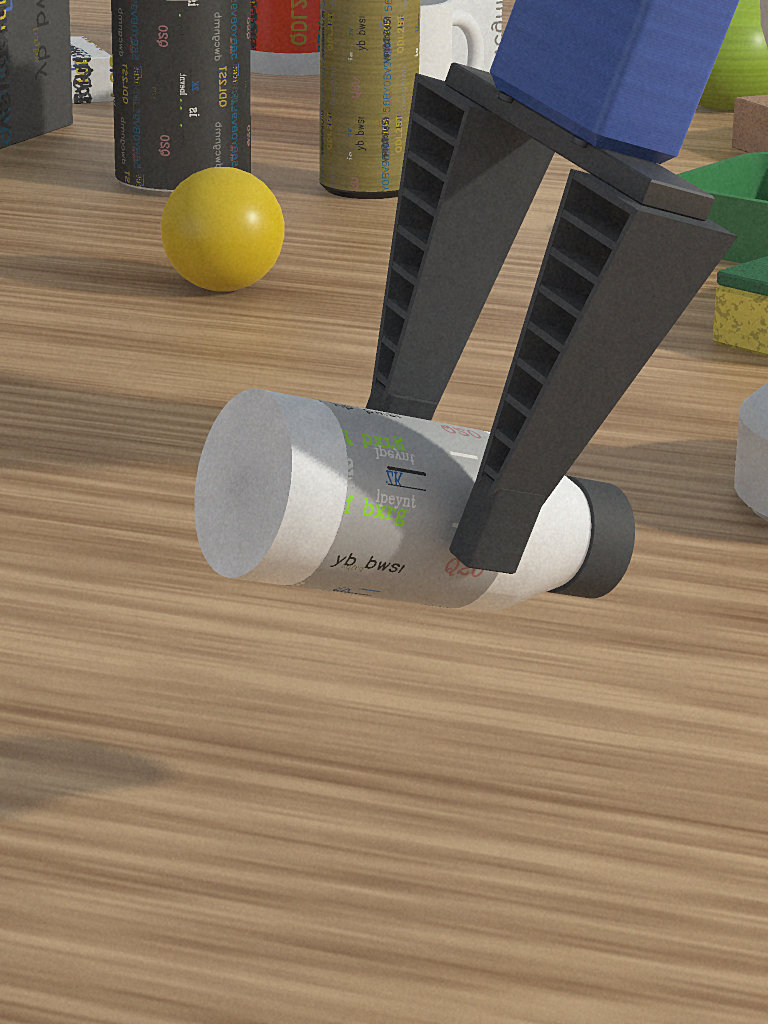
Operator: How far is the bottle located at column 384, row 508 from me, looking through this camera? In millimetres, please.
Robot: 550
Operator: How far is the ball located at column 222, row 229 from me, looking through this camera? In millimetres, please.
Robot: 1069
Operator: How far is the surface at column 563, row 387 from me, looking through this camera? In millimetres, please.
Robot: 534
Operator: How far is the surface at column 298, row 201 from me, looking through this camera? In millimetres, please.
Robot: 1276
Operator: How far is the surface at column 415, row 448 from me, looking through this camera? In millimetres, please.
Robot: 559
